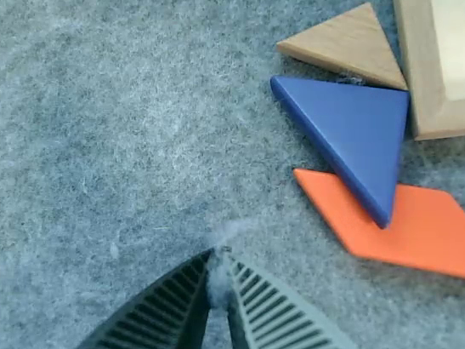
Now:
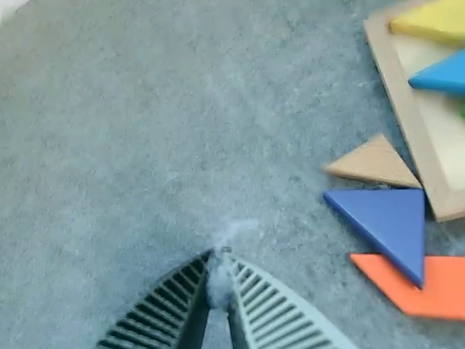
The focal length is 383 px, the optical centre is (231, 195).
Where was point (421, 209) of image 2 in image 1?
[400, 121]
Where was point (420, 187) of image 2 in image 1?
[405, 89]
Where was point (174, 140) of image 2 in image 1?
out of view
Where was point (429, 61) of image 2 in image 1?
out of view
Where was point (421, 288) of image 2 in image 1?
[384, 226]
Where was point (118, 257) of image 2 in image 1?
out of view
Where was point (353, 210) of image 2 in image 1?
[310, 110]
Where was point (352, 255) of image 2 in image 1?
[295, 171]
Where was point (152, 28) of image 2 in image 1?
out of view
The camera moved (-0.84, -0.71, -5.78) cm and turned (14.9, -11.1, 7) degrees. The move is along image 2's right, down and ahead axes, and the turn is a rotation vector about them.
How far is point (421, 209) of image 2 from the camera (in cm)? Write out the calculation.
In image 1: (400, 121)
Lens distortion: small
Without the rotation = (400, 121) rotated by (-14.9, 11.1, -7) degrees = (487, 193)
Disparity in x = 487 - 421 = 66 px
Pixels from centre = 487 - 231 = 256 px
Depth = (focal length × move right - pixels from centre × move ahead) / disparity = (383 × (-0.84) - 256 × (-5.78)) / 66 = (-321.72 - (-1479.68)) / 66 = 1157.96 / 66 = 17.5 cm
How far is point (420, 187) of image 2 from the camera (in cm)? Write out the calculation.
In image 1: (405, 89)
Lens distortion: small
Without the rotation = (405, 89) rotated by (-14.9, 11.1, -7) degrees = (484, 159)
Disparity in x = 484 - 420 = 64 px
Pixels from centre = 484 - 231 = 253 px
Depth = (focal length × move right - pixels from centre × move ahead) / disparity = (383 × (-0.84) - 253 × (-5.78)) / 64 = (-321.72 - (-1462.34)) / 64 = 1140.62 / 64 = 17.8 cm
